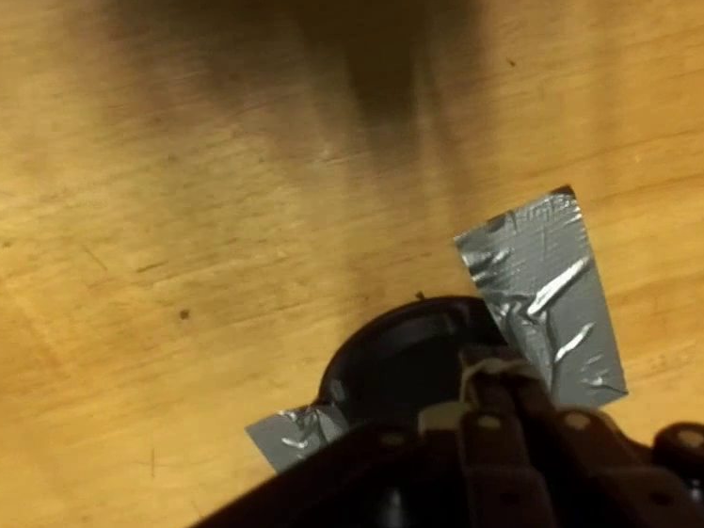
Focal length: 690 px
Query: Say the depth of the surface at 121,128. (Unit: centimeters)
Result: It's about 22.5 centimeters away.
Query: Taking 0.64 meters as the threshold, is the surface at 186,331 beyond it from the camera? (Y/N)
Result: N
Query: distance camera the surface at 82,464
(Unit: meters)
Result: I'd say 0.301 meters.
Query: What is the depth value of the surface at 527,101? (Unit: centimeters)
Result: 24.0 centimeters, roughly.
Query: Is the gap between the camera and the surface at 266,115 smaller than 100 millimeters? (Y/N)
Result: N
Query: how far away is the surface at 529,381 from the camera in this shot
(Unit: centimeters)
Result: 14.1 centimeters from the camera.
